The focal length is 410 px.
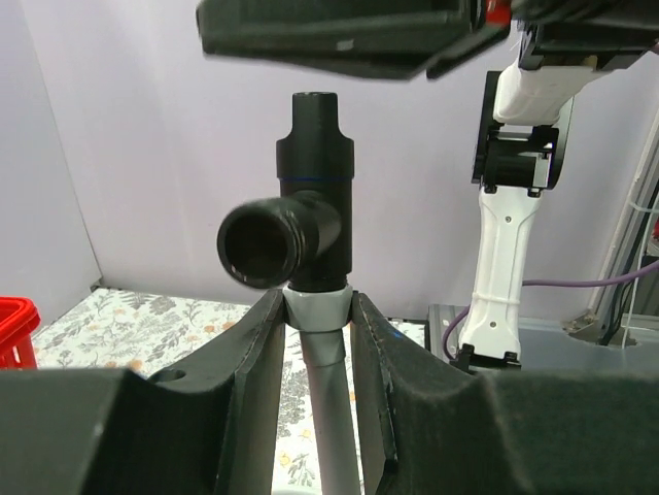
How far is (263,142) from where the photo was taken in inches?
27.98

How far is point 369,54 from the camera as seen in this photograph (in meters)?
0.135

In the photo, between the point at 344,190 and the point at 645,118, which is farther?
the point at 645,118

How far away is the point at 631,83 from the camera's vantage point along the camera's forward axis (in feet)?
1.883

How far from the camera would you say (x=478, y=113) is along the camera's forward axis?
62.2 centimetres

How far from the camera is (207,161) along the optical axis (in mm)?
748

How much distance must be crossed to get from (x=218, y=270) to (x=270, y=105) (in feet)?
1.189

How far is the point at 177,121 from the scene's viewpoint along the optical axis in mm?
723

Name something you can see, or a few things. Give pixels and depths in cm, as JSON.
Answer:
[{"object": "black T-shaped fitting", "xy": [313, 205], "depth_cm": 11.5}]

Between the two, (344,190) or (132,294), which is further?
(132,294)

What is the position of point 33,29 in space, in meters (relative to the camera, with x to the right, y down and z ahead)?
(-0.504, -0.388, 0.699)

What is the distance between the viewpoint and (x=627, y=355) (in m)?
0.676

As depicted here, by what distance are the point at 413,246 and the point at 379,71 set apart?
0.613 m

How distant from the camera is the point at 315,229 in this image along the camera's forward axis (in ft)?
0.351

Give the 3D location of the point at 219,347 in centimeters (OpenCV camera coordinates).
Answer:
(-2.3, 2.2, 9.1)

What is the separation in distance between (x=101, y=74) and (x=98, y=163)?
172 mm

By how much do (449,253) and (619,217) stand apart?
276mm

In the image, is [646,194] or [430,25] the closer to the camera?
[430,25]
